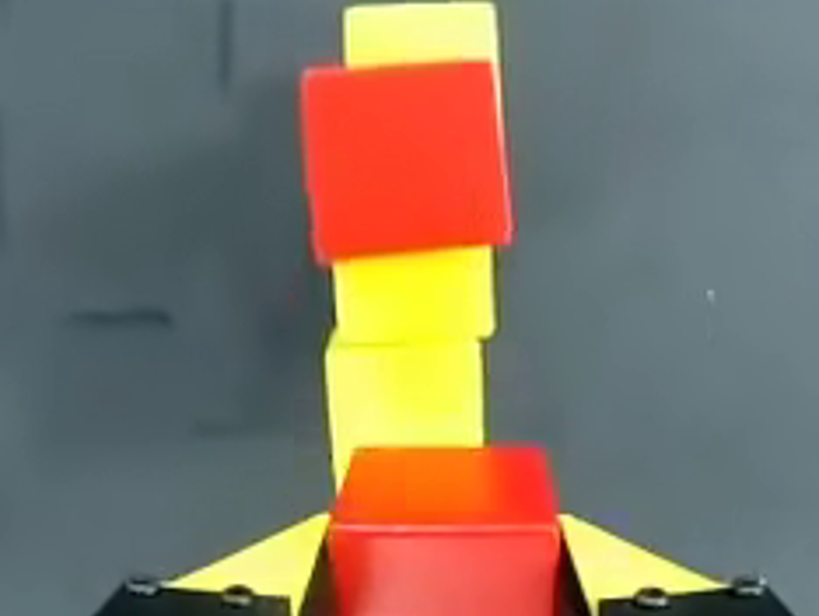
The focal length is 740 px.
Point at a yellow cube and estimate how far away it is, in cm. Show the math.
Position in the image: (411, 390)
Edge pixels: (331, 413), (482, 406)
Apparent size = sqrt((482 - 331)^2 + (413 - 406)^2) = 151 px
Physical size: about 3.0 cm
Distance from the camera = focal length * physical size / apparent size = 740 * 3.0 / 151 = 14.7 cm
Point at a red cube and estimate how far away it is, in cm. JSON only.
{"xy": [442, 530], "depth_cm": 9.5}
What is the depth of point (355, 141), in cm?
11.2
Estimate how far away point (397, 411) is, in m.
0.142
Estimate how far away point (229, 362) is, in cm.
22.6
